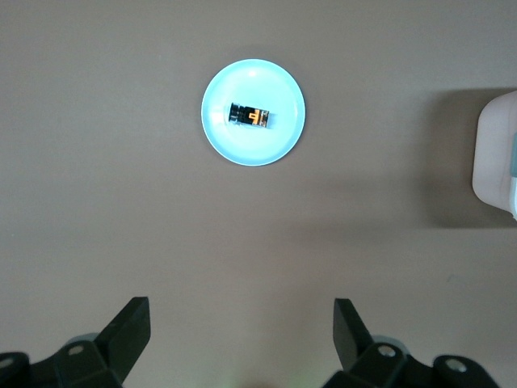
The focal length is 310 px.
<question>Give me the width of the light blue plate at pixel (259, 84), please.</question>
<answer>The breadth of the light blue plate at pixel (259, 84) is about 7.3 in.</answer>
